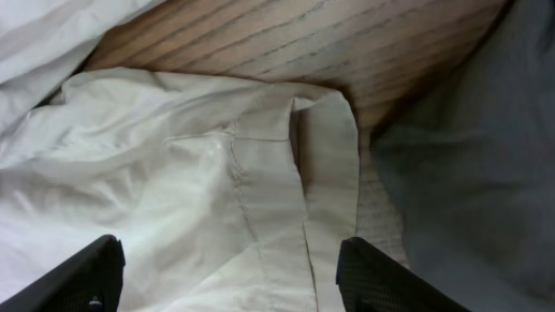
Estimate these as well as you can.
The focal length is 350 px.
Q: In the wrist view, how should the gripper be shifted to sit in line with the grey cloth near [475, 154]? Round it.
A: Right 9 cm, up 1 cm
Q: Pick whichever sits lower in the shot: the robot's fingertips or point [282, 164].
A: The robot's fingertips
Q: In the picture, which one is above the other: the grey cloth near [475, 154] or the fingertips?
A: The grey cloth near [475, 154]
